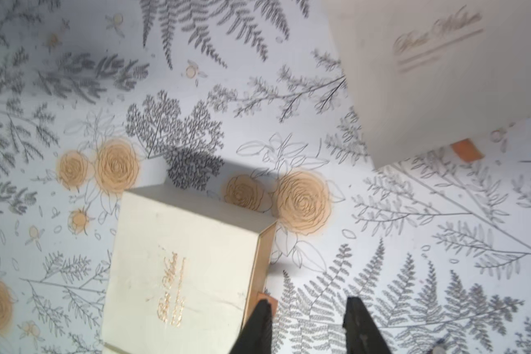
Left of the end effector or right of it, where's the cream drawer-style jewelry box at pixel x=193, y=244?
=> left
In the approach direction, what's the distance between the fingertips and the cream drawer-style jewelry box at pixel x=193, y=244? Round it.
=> 6cm
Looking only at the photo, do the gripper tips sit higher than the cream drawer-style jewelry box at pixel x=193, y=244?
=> no
